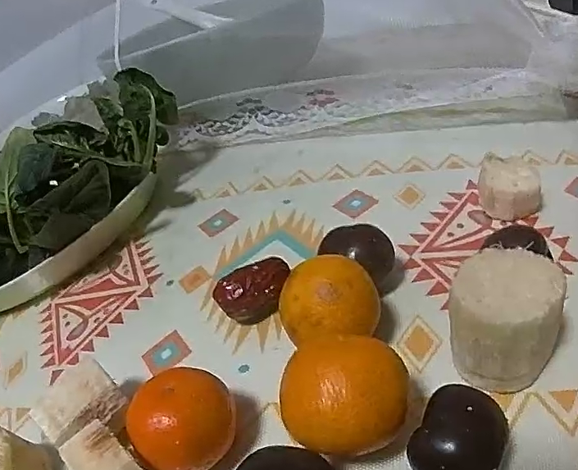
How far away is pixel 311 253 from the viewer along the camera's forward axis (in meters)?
0.220

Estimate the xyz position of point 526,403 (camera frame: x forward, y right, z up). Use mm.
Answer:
(134, 73, -47)

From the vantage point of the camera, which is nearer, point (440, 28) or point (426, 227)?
point (426, 227)

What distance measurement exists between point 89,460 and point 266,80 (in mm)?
266

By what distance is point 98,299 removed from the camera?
238 mm

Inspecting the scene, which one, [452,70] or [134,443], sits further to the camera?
[452,70]

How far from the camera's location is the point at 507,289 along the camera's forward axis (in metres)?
0.132

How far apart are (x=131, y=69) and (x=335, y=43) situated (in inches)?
5.02

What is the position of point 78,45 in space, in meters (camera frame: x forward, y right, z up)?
(0.468, -0.209, 0.210)

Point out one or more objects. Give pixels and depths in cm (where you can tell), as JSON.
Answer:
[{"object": "red date", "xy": [252, 289], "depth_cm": 18.6}, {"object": "white mesh food cover", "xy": [246, 8]}]

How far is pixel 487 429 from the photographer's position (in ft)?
0.355

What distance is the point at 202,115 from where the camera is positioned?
342 mm

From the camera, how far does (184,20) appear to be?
0.326m

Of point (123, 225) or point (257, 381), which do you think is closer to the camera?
point (257, 381)

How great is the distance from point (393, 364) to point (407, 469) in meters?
0.032

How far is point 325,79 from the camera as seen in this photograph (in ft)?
1.037

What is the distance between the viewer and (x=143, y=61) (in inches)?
12.60

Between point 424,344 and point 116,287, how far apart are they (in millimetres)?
154
